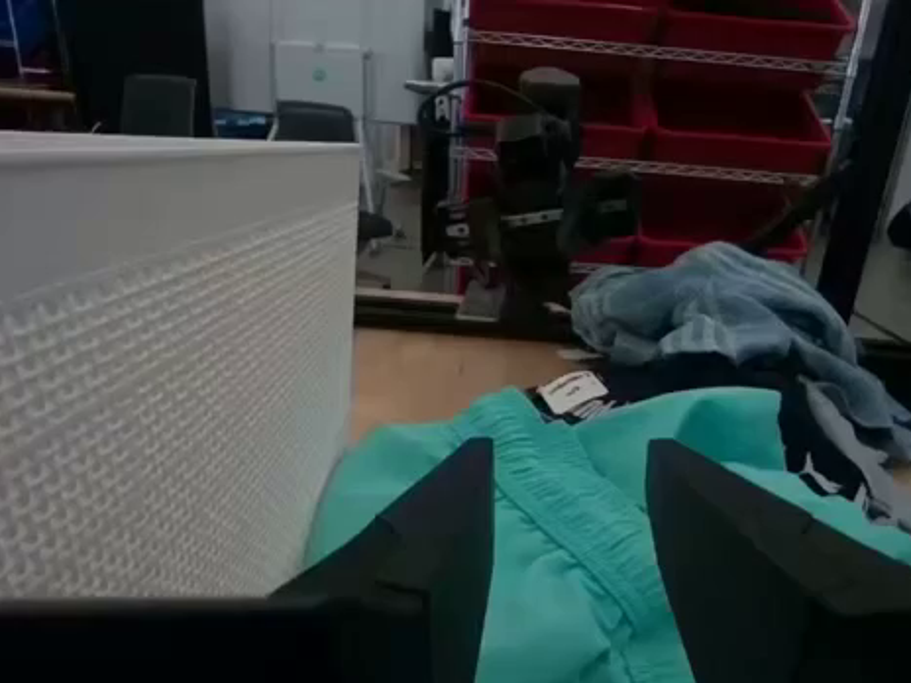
Does the cloth at 727,303 lie closer than 700 millimetres to the tips of the claw? yes
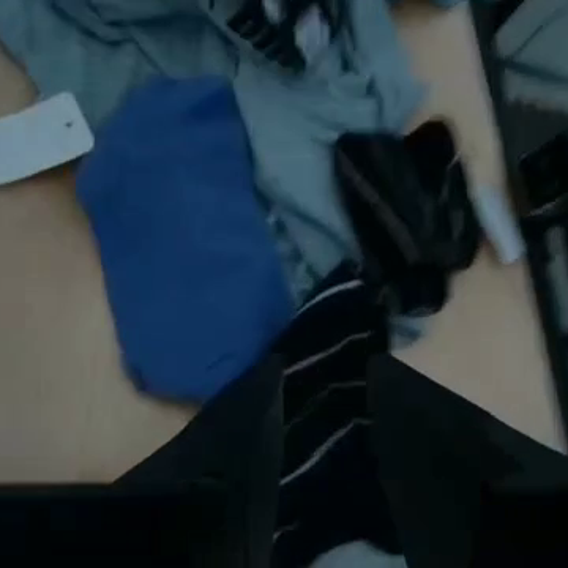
Does the cloth at 191,262 lie closer than 60 millimetres to the tips of the claw? no
